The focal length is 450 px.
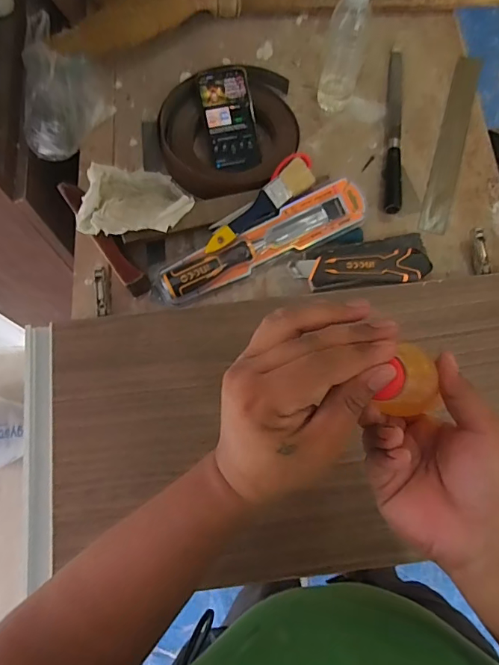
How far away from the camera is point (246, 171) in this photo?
2.248 feet

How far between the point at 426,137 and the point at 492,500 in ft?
2.059

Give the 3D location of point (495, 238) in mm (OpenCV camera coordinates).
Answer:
(369, -141, 670)

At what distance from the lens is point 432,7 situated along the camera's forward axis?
784 millimetres

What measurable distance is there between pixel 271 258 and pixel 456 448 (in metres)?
0.404

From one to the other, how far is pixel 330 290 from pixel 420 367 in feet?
1.088

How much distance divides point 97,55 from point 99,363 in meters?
0.501

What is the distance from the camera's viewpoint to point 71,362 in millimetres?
577

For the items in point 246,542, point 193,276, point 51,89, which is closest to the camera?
point 246,542

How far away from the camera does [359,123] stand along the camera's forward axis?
72.5 centimetres

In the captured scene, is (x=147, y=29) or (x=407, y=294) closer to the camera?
(x=407, y=294)

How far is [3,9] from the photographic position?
2.363 ft

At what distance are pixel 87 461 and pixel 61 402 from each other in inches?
3.28

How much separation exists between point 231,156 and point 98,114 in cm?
22.5

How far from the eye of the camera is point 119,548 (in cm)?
29.4

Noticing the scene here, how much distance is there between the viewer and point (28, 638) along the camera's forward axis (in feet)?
0.938

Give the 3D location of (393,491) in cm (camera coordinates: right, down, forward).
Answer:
(9.9, 10.9, 30.7)

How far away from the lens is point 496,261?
0.669 metres

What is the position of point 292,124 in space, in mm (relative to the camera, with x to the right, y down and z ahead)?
(66, -321, 688)

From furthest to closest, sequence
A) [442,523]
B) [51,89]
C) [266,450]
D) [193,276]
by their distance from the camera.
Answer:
[51,89] → [193,276] → [442,523] → [266,450]

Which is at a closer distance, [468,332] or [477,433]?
[477,433]

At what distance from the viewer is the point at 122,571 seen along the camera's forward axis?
28.5 cm

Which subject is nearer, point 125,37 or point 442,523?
point 442,523
